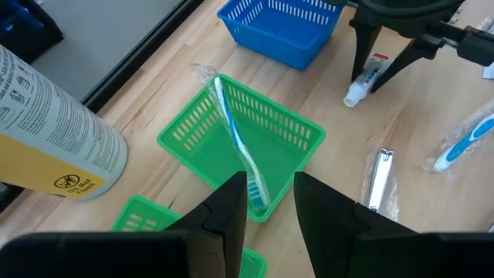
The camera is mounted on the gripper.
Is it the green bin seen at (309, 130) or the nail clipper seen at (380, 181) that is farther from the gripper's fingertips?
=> nail clipper
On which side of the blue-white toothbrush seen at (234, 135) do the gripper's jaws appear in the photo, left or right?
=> right
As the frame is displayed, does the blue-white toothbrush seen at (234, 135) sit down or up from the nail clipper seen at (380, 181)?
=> up
